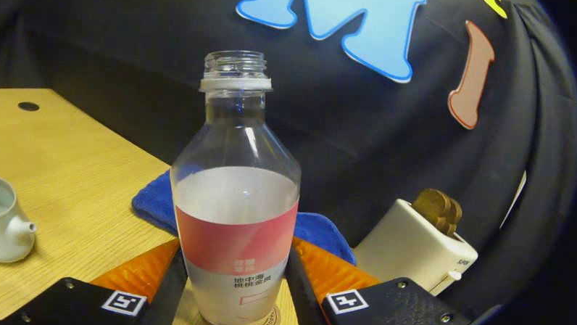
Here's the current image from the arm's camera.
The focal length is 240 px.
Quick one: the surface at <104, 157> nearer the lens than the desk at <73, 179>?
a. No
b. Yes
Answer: a.
